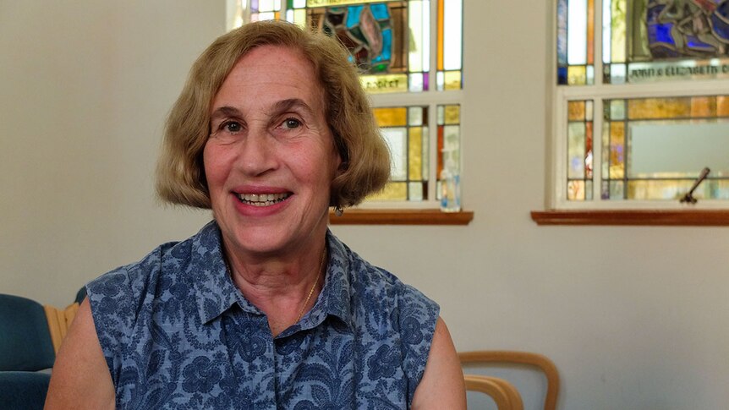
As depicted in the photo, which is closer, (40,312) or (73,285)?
(40,312)

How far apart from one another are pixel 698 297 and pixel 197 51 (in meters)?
2.60

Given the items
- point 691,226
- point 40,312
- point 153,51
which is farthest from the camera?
point 153,51

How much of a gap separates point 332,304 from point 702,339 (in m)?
2.47

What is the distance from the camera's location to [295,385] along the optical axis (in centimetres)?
139

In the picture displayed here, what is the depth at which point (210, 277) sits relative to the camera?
1408 millimetres

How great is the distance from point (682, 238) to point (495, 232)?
2.56ft

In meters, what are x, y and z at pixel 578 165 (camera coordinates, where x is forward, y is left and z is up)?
(3.75, -0.98, 0.18)

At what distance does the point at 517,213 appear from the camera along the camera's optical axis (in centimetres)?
364

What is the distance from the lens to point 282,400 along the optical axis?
1.38 metres

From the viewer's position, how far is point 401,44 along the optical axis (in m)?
4.05

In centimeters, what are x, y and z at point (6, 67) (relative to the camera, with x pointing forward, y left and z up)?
(435, 189, 73)

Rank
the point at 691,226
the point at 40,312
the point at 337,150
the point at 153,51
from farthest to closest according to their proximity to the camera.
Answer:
the point at 153,51 → the point at 691,226 → the point at 40,312 → the point at 337,150

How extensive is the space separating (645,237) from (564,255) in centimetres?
34

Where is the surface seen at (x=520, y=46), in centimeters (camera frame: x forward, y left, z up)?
(366, -69, 71)

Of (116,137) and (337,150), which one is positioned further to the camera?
(116,137)

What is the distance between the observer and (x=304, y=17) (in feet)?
13.9

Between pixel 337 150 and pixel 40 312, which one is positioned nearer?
pixel 337 150

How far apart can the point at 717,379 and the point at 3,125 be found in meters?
3.67

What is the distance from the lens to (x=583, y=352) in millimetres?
3557

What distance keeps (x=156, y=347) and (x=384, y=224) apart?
99.2 inches

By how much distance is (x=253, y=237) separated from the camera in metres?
1.38

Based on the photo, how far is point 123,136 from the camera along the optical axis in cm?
418
